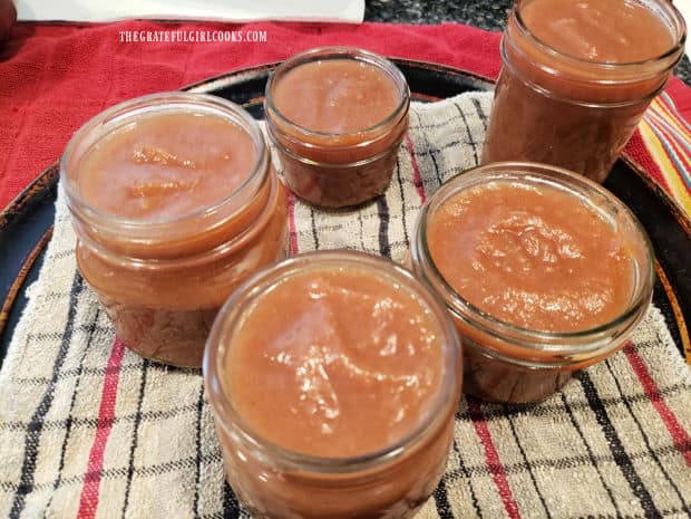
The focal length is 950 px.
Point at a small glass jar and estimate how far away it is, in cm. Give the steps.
Pixel: (174, 247)
Edges: (161, 361), (190, 95)
Span in the image = √((190 - 161)² + (361 - 95)²) = 268 px
Real span ≈ 8.7 cm
Distance from the camera = focal length × real span / span in the image = 950 × 8.7 / 268 = 30.8 cm
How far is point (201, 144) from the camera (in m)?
0.329
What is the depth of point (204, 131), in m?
0.334
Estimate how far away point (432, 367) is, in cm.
27.2
